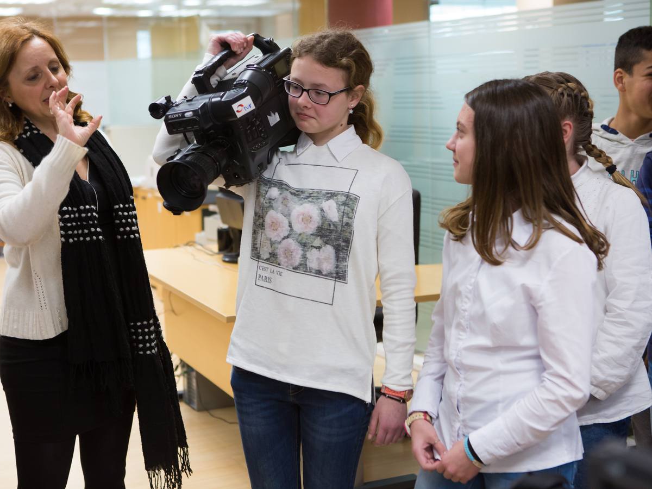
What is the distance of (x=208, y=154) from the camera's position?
1353 millimetres

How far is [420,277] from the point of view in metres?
2.95

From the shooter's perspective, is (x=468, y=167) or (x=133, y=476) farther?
(x=133, y=476)

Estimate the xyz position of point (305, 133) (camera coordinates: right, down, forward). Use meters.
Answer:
(-0.04, -0.23, 1.48)

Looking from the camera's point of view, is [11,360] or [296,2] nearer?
[11,360]

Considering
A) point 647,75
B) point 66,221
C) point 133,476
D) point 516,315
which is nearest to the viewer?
point 516,315

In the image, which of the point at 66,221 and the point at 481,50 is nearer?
the point at 66,221

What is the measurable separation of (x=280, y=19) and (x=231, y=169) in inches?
172

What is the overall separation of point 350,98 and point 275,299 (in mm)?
420

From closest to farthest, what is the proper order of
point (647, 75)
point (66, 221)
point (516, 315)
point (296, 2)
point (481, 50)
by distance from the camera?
point (516, 315), point (66, 221), point (647, 75), point (481, 50), point (296, 2)

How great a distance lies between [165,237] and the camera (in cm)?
631

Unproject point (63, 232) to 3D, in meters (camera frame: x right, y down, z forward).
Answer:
(-0.58, -0.03, 1.60)

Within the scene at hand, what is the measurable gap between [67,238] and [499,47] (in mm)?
2612

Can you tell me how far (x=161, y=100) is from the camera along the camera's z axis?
1407 mm

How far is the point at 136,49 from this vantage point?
816cm

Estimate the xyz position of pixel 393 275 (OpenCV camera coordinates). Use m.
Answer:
(0.13, 0.06, 1.36)

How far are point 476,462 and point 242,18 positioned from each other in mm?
5708

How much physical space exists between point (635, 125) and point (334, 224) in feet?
4.33

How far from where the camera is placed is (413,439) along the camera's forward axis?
1260 mm

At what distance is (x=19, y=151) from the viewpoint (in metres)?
1.59

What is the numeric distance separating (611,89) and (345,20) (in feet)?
6.82

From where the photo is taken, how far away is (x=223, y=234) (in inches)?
140

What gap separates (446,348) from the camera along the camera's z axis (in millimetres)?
1257
